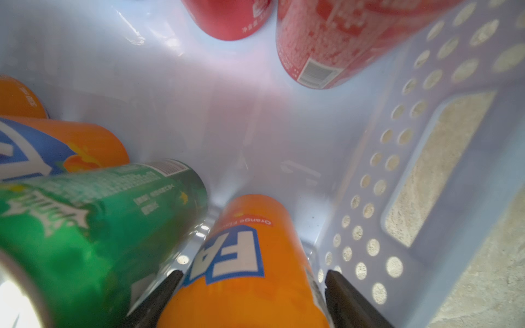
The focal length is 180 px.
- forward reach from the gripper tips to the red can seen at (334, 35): 0.018 meters
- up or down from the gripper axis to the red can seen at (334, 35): Up
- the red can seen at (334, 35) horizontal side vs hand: Right
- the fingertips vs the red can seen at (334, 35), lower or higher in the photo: Lower
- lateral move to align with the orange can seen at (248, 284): 0.002 meters to the left
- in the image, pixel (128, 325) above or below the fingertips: Below
